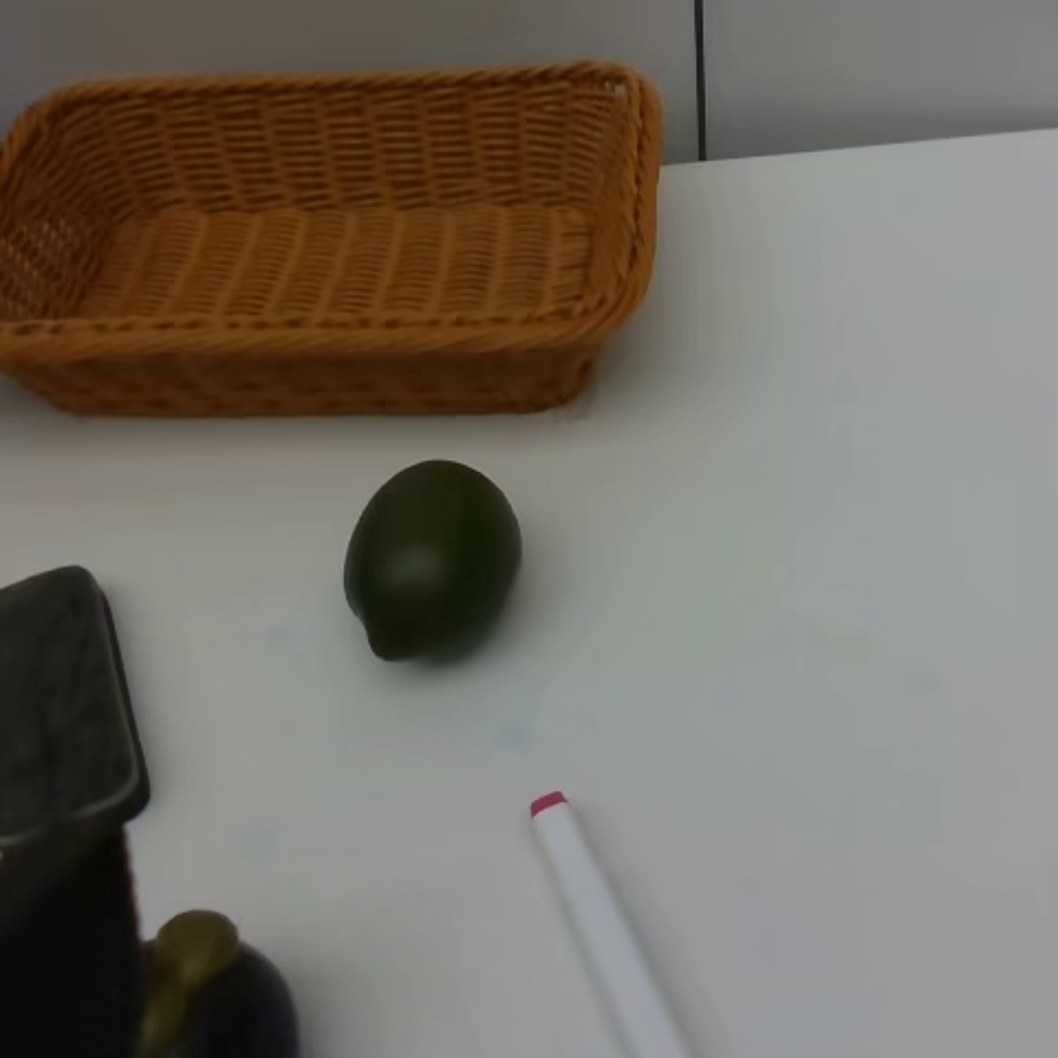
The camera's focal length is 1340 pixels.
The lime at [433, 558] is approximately 2 inches in width.
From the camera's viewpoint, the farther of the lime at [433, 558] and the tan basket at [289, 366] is the tan basket.
